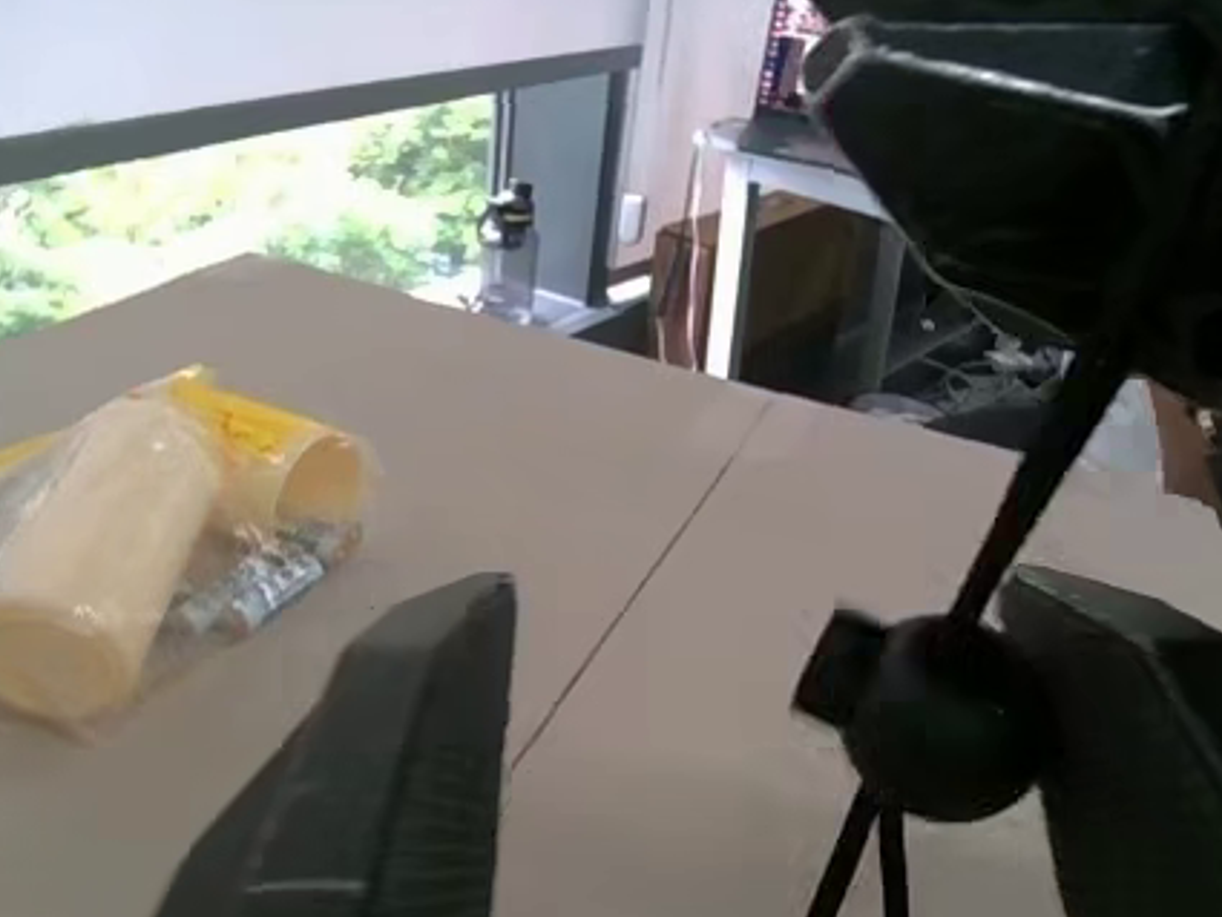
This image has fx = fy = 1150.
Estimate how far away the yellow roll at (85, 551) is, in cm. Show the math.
Real span ≈ 5.3 cm
Edges: (20, 521), (171, 591)
Apparent span = √((171 − 20)² + (591 − 521)²) = 166 px
Distance = focal length × real span ÷ apparent span = 1150 × 5.3 ÷ 166 = 36.7 cm
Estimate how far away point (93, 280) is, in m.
0.937
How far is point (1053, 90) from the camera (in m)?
0.066
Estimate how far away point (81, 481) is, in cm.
39.0
